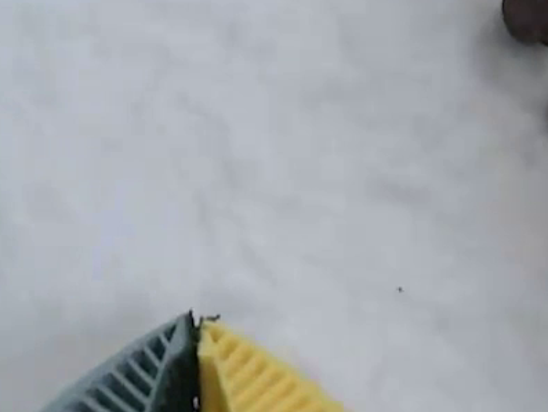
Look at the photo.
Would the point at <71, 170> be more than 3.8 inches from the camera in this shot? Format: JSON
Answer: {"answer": true}
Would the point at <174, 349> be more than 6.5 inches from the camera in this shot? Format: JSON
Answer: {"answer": false}
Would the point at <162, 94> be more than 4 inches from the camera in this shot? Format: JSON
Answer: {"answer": true}
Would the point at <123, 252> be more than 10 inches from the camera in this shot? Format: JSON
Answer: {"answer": false}
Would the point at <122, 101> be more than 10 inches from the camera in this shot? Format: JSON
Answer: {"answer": false}
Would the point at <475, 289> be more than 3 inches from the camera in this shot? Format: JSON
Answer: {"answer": true}
